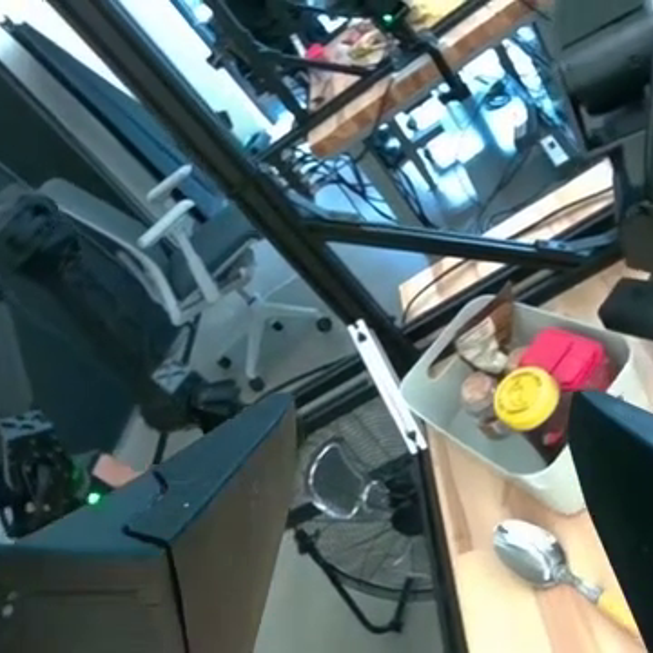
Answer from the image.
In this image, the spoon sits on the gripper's right.
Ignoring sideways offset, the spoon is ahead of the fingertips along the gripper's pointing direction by 26.2 cm.
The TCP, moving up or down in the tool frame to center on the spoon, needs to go 26.5 cm down.
